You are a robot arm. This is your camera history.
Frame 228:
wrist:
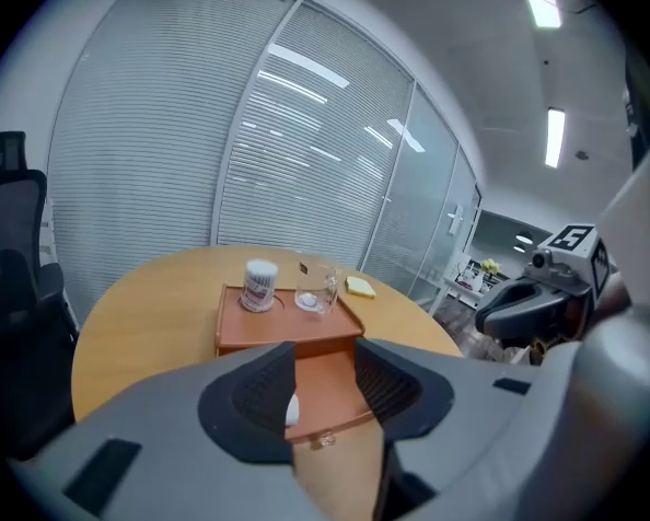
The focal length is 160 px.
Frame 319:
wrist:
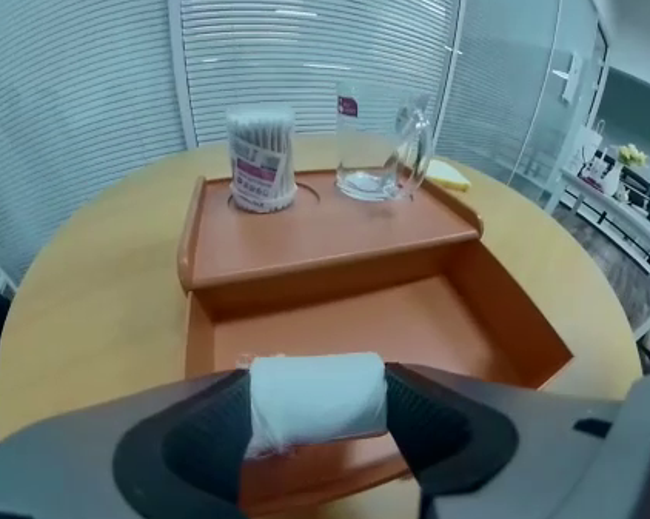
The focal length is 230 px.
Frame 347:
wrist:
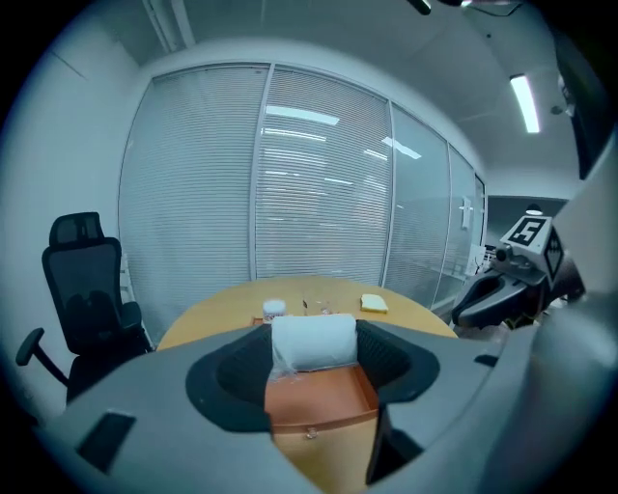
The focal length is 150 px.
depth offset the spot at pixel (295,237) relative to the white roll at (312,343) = 0.89 m.
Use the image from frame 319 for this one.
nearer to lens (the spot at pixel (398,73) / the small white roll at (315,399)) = The small white roll at (315,399).
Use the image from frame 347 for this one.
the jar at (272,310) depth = 0.30 m.
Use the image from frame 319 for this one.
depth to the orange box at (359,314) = 0.20 m.
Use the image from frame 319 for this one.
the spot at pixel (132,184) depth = 0.38 m.
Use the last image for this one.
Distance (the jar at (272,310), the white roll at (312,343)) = 0.25 m.
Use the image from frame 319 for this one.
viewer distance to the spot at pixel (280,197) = 0.19 m.
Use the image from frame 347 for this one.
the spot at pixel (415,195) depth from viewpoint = 1.18 m.
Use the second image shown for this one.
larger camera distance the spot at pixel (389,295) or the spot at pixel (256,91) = The spot at pixel (256,91).
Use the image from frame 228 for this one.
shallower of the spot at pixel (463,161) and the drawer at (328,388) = The drawer at (328,388).
